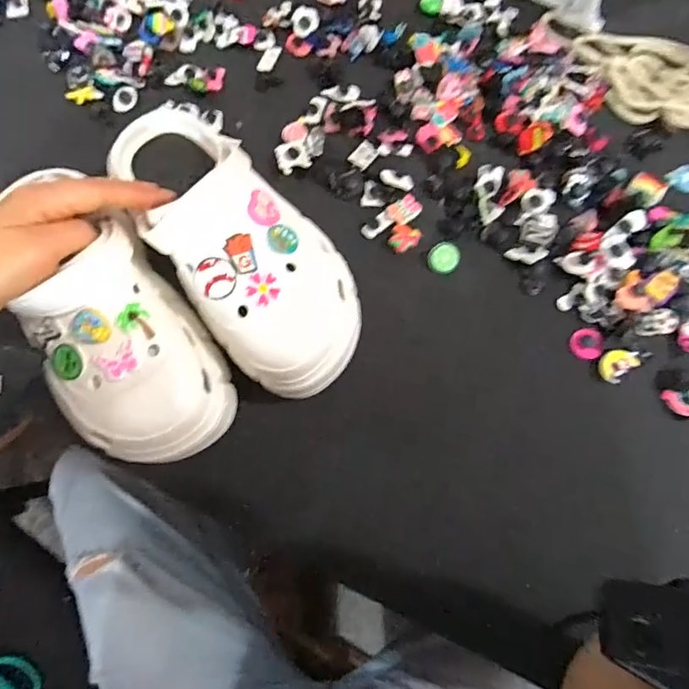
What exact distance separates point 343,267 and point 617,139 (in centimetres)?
30.4

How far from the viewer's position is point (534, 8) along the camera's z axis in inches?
19.96

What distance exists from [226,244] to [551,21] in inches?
17.12

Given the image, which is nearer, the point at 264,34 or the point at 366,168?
the point at 366,168

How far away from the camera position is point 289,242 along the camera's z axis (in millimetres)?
340

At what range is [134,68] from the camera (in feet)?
1.577

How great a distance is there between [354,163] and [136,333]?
0.835 ft

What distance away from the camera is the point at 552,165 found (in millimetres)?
444

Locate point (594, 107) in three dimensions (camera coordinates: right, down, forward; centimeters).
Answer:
(24.0, -22.7, 45.5)

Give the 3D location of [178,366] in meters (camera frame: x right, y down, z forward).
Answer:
(-0.115, 0.016, 0.328)

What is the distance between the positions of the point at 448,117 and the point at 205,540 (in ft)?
1.777

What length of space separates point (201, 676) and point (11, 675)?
0.313 metres

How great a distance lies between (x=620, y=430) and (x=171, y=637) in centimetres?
49.9

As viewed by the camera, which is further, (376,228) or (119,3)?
(119,3)

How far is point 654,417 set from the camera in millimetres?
383

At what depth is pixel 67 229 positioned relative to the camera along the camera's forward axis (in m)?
0.299

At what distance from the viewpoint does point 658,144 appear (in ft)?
1.449

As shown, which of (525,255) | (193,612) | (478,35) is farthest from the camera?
(193,612)

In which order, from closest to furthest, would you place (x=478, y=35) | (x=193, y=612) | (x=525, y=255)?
(x=525, y=255) < (x=478, y=35) < (x=193, y=612)

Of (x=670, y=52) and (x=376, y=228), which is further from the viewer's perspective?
(x=670, y=52)

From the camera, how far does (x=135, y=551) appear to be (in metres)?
0.535

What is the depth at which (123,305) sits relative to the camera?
12.51 inches

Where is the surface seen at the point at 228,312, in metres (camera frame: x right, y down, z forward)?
(-0.079, -0.022, 0.325)
